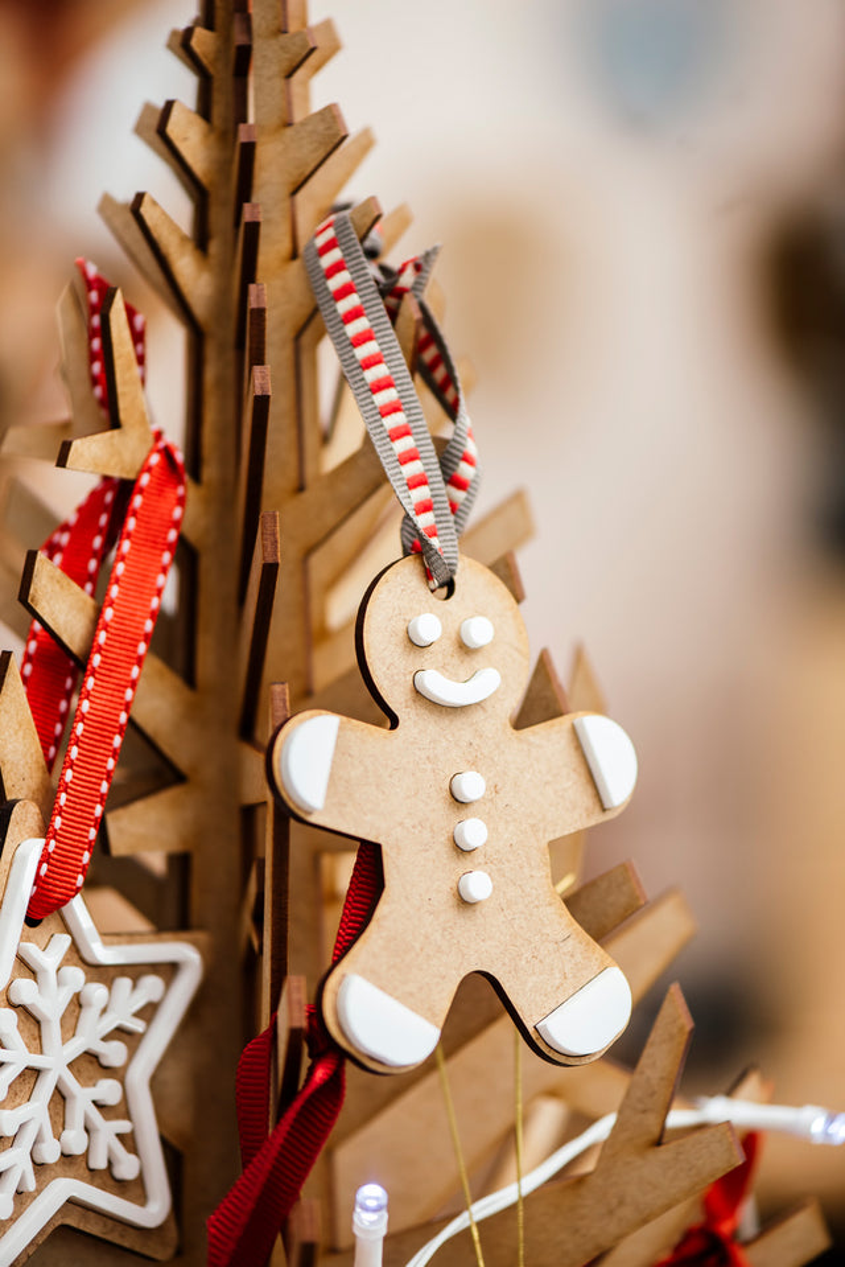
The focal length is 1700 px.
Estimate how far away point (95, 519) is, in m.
0.301
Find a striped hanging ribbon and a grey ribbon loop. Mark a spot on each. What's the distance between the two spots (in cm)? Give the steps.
Striped hanging ribbon: pixel (396, 391), depth ≈ 27.7 cm
Grey ribbon loop: pixel (405, 397), depth ≈ 27.7 cm
Offset across the image ≈ 0.2 cm
Depth offset = 27.7 − 27.7 = 0.0 cm
Total distance = √(offset across the image² + depth offset²) = √(0.2² + 0.0²) = 0.2 cm
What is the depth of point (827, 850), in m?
0.393
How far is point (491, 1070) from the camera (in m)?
0.302
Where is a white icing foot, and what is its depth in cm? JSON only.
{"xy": [383, 1024], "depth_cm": 24.4}
